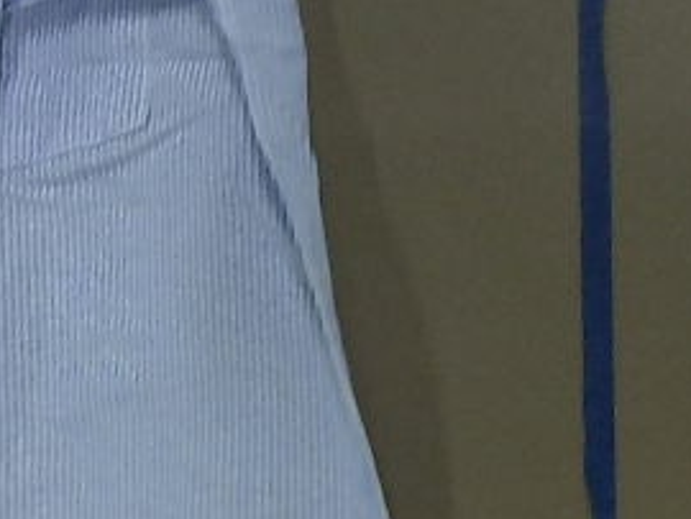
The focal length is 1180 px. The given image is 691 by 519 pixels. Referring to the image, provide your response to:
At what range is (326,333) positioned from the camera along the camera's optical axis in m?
0.38

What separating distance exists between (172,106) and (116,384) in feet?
0.31

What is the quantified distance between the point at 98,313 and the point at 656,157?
18.9 centimetres

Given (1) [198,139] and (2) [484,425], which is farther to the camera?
(1) [198,139]

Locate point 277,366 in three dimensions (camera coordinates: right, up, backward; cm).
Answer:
(-2.2, -3.5, -38.1)

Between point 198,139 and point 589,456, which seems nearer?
point 589,456

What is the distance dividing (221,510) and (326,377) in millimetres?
54

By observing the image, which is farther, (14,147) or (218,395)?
(14,147)

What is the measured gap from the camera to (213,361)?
15.22 inches

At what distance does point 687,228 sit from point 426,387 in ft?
0.31

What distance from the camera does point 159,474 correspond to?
386 mm

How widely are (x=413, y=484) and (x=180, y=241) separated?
111mm

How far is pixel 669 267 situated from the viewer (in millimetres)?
355

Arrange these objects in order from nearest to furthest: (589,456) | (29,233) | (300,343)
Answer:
1. (589,456)
2. (300,343)
3. (29,233)

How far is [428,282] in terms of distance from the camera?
1.230 ft

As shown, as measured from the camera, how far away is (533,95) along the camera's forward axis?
375mm

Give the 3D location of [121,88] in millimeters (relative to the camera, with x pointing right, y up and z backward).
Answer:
(-75, 57, -412)

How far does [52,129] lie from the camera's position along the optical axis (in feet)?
1.36

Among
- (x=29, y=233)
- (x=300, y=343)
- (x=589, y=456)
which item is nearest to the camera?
(x=589, y=456)

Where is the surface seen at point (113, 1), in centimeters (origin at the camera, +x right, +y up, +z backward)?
(-7.8, 8.7, -41.7)

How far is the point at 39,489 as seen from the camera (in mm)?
398

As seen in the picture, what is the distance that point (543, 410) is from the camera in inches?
14.13

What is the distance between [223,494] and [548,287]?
0.403 ft
